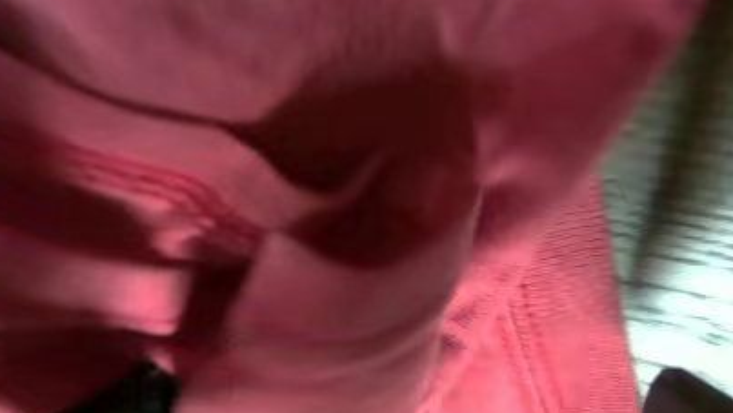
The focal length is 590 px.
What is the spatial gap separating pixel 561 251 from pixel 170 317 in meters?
0.070

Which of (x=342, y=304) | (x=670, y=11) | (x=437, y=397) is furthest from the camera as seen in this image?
(x=437, y=397)

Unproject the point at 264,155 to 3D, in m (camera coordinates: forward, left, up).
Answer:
(0.096, 0.016, 0.008)

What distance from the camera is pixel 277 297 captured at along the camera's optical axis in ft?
0.327

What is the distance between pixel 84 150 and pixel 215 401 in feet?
0.156

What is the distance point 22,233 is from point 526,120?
0.084 m

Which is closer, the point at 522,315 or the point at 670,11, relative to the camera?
the point at 670,11

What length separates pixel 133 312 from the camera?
0.351 feet

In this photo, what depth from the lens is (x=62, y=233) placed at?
0.101 m

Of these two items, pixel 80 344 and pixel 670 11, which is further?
pixel 80 344

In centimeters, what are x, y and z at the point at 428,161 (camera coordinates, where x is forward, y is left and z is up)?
(9.2, -1.0, 0.7)

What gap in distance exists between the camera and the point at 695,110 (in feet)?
0.274

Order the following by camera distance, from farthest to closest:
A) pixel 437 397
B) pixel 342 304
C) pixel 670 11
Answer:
pixel 437 397 → pixel 342 304 → pixel 670 11

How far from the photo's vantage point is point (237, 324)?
103 millimetres

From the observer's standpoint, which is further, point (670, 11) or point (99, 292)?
point (99, 292)

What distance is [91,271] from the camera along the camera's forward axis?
4.08 inches

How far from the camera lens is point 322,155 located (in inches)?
3.71

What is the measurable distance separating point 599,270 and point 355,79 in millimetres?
54

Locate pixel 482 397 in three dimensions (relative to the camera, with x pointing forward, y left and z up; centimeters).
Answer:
(12.3, -2.5, -4.0)

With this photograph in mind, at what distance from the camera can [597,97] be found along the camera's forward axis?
86 millimetres

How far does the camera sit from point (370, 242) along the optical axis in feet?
0.309

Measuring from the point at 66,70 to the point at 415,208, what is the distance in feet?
0.187

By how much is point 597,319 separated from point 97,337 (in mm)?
91
